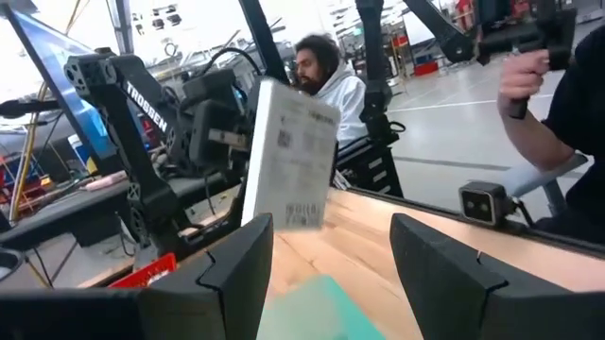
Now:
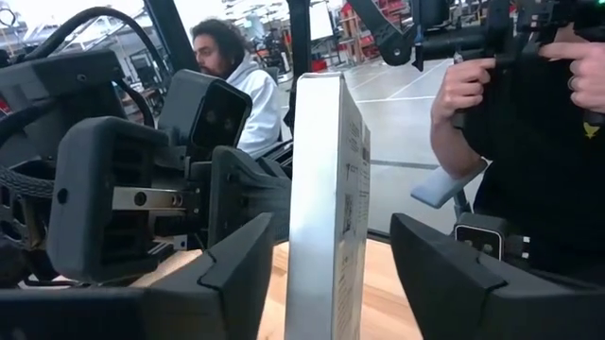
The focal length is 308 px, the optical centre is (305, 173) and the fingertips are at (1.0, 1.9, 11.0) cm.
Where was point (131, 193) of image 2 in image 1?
[218, 132]
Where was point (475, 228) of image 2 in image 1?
[474, 190]
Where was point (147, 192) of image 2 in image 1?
[225, 132]
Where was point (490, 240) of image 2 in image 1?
[485, 201]
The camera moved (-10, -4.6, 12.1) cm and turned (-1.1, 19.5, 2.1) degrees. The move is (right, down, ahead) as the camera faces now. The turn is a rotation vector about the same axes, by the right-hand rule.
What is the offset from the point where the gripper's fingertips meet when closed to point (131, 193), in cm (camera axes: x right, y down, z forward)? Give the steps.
In image 1: (218, 132)
Lens distortion: small
With the camera's turn undone = (218, 132) rotated by (1.1, -19.5, -2.1) degrees = (85, 124)
Disparity in y = 124 - 193 = -69 px
Pixels from centre = 124 - 173 = -49 px
Depth = (focal length * move down - pixels from centre * move ahead) / disparity = (308 * (-4.6) - (-49) * 12.1) / (-69) = (-1416.8 - (-592.9)) / (-69) = -823.9 / (-69) = 11.9 cm
Right of the camera = (x - centre x) * depth / focal length = (131 - 305) * 11.9 / 308 = -6.7 cm
Down from the camera = (y - centre y) * depth / focal length = (193 - 173) * 11.9 / 308 = 0.8 cm
Offset = (right, down, depth) - fingertips = (-6.7, 0.8, 11.9) - (1.0, 1.9, 11.0) = (-7.7, -1.1, 0.9) cm
Would closing now pinch that exact spot? no
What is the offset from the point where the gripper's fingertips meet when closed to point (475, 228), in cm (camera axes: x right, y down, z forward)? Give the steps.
In image 1: (474, 190)
Lens distortion: small
With the camera's turn undone = (474, 190) rotated by (1.1, -19.5, -2.1) degrees = (355, 179)
Disparity in x = 355 - 475 = -120 px
Pixels from centre = 355 - 305 = 50 px
Depth = (focal length * move right - pixels from centre * move ahead) / disparity = (308 * (-10) - 50 * 12.1) / (-120) = (-3080 - 605) / (-120) = -3685 / (-120) = 30.7 cm
Right of the camera ~ 17.2 cm
Down from the camera ~ 5.5 cm
Offset = (right, down, depth) - fingertips = (17.2, 5.5, 30.7) - (1.0, 1.9, 11.0) = (16.2, 3.6, 19.7) cm
Would closing now pinch that exact spot? no
